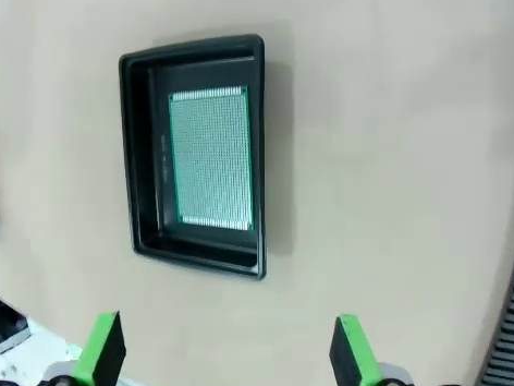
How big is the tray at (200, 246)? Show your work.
Physical span: about 18.7 cm
Edge pixels: (192, 42), (193, 266)
Apparent span = sqrt((193 - 192)^2 + (266 - 42)^2) = 224 px
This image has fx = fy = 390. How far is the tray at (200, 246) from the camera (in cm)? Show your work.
Depth = focal length * physical span / apparent span = 390 * 18.7 / 224 = 32.6 cm
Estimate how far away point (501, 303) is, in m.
0.233
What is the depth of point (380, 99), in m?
0.250
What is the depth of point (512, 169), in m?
0.211
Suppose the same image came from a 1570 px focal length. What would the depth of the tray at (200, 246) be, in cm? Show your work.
Depth = focal length * physical span / apparent span = 1570 * 18.7 / 224 = 131.1 cm
